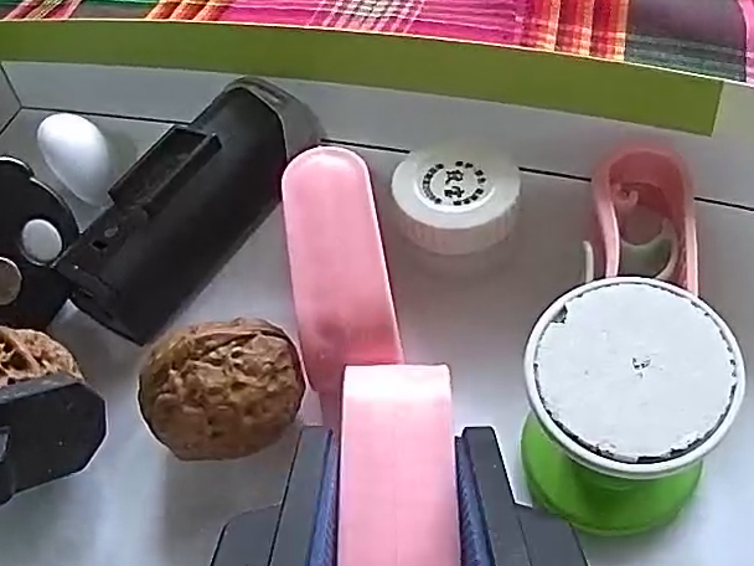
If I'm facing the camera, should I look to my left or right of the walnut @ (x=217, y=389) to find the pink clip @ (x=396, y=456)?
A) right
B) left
B
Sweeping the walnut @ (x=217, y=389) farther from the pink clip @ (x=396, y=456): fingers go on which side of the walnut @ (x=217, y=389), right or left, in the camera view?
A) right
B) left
A
